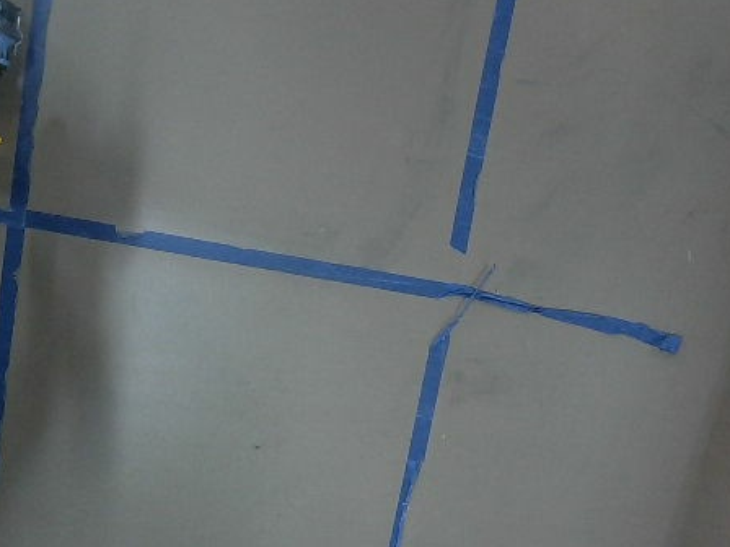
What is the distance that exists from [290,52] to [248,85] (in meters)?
0.03

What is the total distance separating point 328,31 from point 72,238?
0.590 ft

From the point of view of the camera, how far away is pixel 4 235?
0.42m

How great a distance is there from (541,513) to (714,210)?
19.9 cm

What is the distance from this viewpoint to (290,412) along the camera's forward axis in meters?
0.43

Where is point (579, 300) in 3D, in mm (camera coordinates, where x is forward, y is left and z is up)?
(426, -121, -15)

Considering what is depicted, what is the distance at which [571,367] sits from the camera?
1.412 ft

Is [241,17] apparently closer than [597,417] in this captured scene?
Yes

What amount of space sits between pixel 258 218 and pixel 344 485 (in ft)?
0.53

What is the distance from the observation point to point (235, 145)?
1.361ft

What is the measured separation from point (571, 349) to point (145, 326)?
0.791ft

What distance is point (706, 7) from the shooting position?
0.41 metres

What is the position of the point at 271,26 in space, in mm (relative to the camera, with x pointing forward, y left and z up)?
(408, 50, 131)

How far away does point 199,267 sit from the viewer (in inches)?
16.60

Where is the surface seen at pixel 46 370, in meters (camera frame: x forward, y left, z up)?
(0.427, 0.181, -0.055)

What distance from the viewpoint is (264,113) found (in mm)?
413

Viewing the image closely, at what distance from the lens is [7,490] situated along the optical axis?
17.11 inches

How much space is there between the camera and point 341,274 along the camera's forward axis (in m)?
0.42

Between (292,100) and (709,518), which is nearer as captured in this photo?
(292,100)

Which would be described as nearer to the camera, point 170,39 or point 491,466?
point 170,39

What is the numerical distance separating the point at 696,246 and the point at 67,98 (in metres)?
0.35
